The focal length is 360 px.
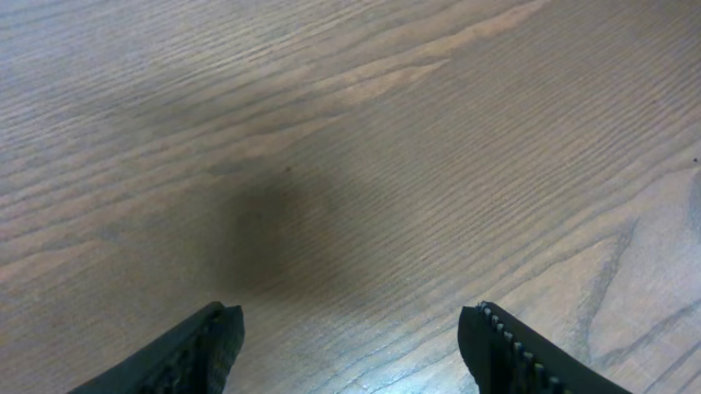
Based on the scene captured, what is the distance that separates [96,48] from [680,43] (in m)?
0.493

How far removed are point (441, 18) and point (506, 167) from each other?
0.146m

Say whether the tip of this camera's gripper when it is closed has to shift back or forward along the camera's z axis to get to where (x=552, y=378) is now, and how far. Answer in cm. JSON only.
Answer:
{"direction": "back", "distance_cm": 3.4}

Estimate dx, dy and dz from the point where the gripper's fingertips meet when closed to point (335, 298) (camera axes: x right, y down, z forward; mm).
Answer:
(-10, 29, 128)

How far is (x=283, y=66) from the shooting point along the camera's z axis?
0.279 metres

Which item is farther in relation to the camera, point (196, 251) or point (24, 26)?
point (24, 26)

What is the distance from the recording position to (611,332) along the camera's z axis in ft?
0.745

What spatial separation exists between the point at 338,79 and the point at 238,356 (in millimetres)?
207

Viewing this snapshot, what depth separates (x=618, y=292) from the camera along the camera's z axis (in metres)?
0.236

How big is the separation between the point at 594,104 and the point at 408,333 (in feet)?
0.777

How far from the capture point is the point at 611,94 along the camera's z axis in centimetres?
29.0

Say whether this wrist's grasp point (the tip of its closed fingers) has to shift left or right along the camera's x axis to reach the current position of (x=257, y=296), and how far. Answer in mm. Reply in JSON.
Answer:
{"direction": "left", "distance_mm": 58}

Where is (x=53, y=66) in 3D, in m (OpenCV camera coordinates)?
(-0.227, -0.100, 0.266)

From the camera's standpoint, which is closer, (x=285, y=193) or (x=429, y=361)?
(x=429, y=361)

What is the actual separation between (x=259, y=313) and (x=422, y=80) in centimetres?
21.0

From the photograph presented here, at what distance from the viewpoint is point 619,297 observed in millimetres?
235

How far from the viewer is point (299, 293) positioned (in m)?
0.223

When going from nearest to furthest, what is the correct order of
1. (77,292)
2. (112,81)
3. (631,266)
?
(77,292), (631,266), (112,81)

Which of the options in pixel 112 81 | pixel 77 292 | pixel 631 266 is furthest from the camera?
pixel 112 81

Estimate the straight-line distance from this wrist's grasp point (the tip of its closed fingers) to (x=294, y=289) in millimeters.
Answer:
135

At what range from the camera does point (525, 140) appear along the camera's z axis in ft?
0.887

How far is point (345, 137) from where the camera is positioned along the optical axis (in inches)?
10.30

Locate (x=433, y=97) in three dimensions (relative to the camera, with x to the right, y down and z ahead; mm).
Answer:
(62, -78, 278)

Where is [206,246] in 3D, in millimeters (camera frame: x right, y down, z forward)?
(-95, 32, 229)

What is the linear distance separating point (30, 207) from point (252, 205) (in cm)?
14.4

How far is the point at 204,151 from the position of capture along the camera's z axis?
0.251m
